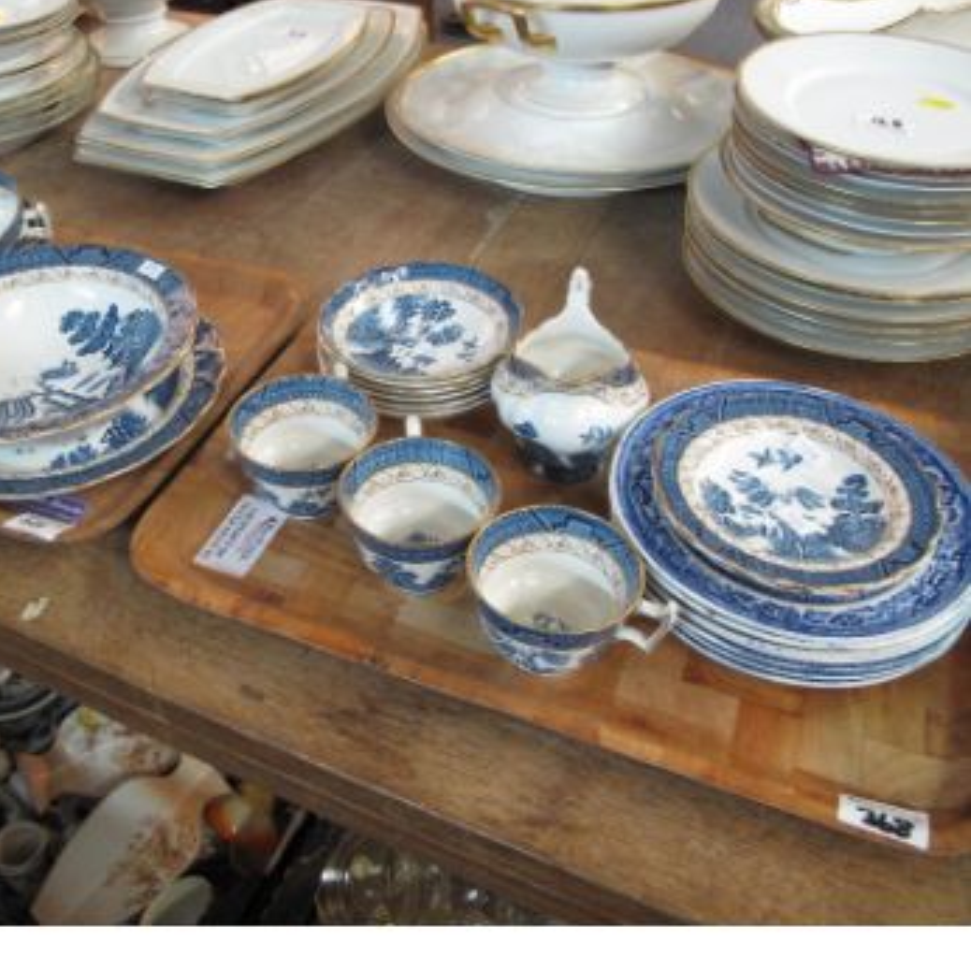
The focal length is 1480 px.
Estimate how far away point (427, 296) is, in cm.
105.2
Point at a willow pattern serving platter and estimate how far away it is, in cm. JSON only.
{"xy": [71, 461], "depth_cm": 93.7}
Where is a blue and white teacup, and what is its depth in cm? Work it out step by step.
Pixel: (559, 590)
Opposite edges: (470, 554), (669, 630)
Size in the image = √((669 - 470)² + (630 - 554)²) = 213 px
Actual size ≈ 12.2 cm
Distance = focal length × actual size / size in the image = 1480 × 12.2 / 213 = 84.8 cm
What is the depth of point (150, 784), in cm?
129.5
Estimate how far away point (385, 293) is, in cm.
105.2
